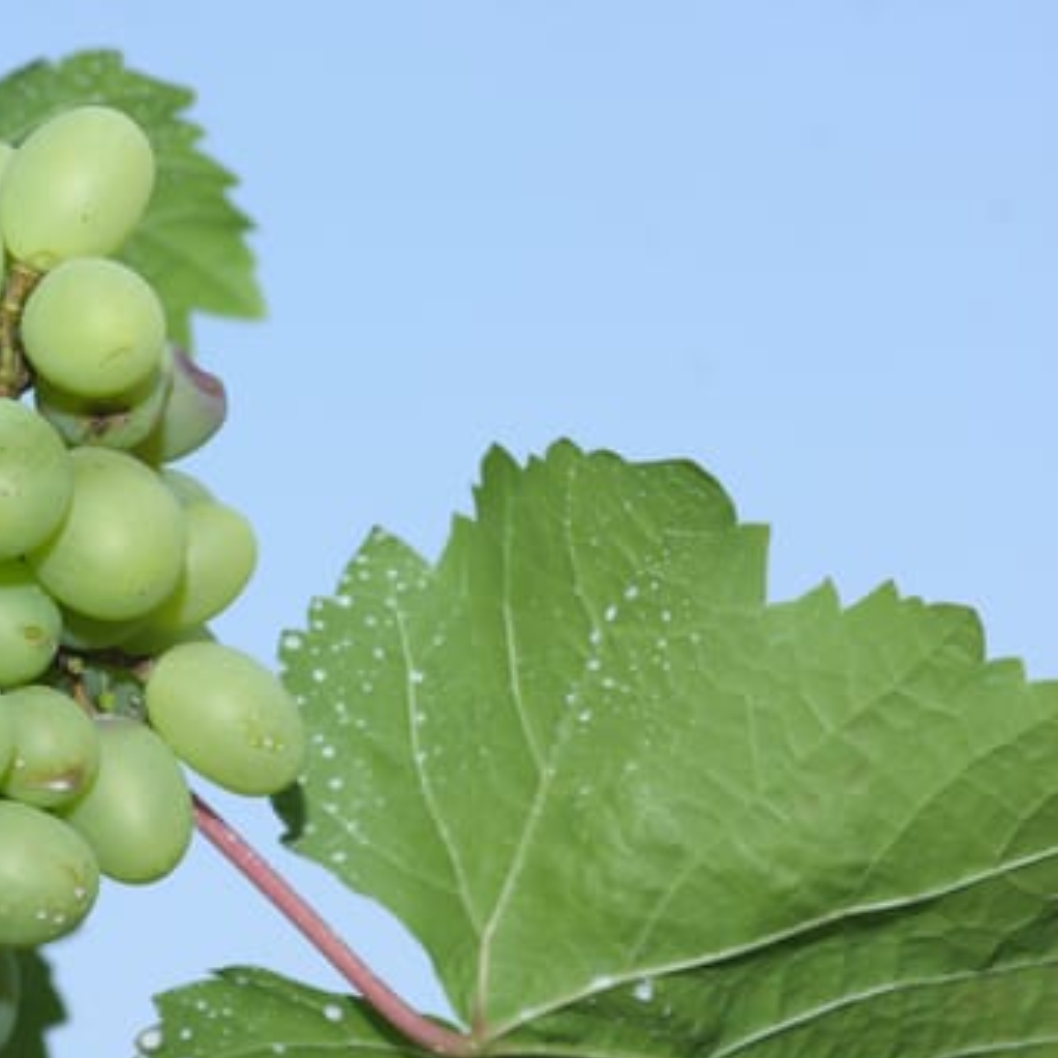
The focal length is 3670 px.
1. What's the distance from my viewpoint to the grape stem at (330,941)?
43.6 centimeters
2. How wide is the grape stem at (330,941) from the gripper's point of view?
0.3 centimeters
